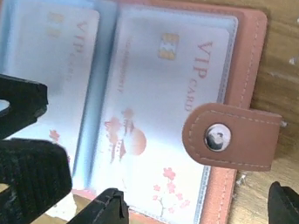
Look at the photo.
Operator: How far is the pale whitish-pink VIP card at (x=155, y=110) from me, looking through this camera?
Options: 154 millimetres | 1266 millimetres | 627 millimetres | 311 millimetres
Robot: 154 millimetres
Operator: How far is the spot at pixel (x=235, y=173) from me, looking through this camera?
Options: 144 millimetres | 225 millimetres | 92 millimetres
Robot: 144 millimetres
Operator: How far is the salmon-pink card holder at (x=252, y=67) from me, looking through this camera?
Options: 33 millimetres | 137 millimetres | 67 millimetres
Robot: 137 millimetres
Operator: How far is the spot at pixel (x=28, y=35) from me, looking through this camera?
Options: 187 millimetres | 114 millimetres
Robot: 187 millimetres
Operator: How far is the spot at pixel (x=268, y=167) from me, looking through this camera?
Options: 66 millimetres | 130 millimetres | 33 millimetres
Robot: 130 millimetres
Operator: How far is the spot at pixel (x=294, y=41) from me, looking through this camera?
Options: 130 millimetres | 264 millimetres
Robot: 130 millimetres
